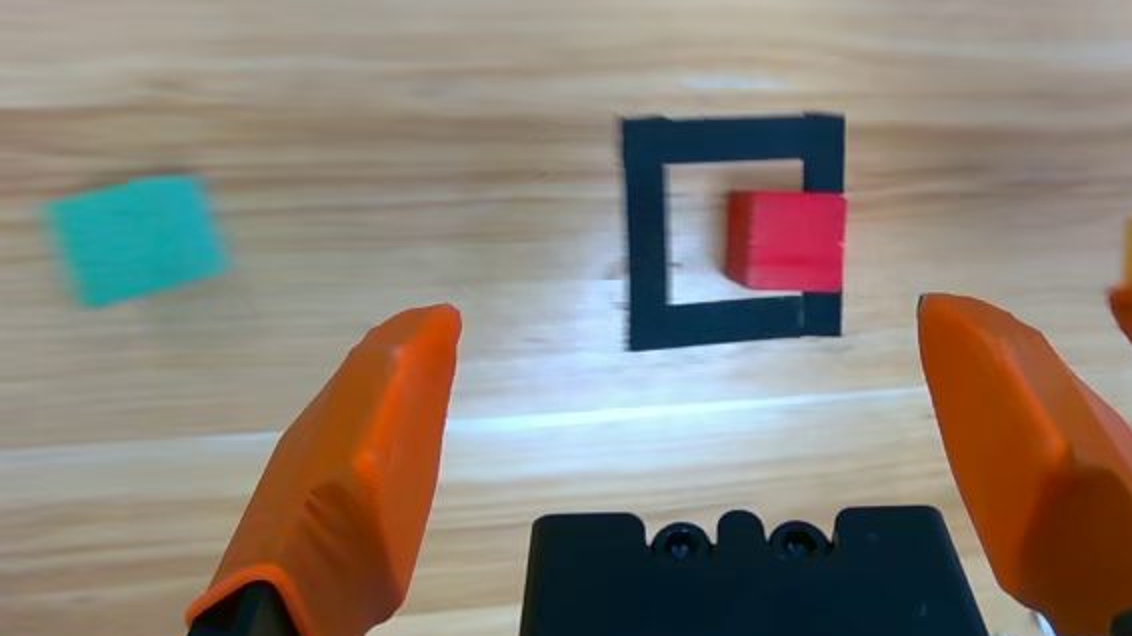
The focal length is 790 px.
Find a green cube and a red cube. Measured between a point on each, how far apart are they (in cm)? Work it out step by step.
Green cube: at (141, 239), depth ≈ 28.3 cm
Red cube: at (785, 235), depth ≈ 31.6 cm
Gap across the image ≈ 23.9 cm
Depth gap = 31.6 - 28.3 = 3.3 cm
Straight-line distance = sqrt(gap across the image^2 + depth gap^2) = sqrt(23.9^2 + 3.3^2) = 24.1 cm
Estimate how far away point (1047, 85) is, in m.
0.364
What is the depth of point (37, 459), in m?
0.327
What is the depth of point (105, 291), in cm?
28.4
